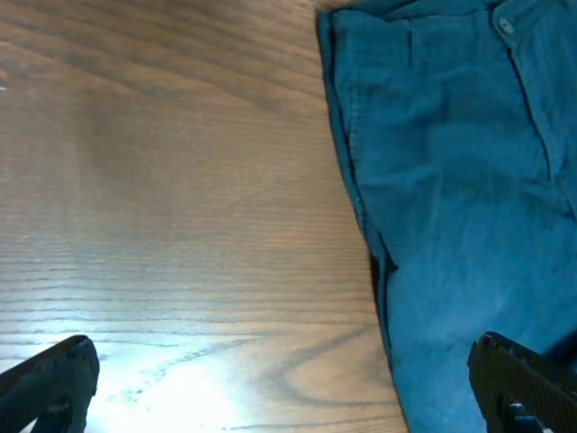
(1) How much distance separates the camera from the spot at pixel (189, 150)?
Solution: 28.4 cm
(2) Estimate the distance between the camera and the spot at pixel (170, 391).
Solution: 28.9 cm
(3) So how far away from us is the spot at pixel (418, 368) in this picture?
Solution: 36.8 cm
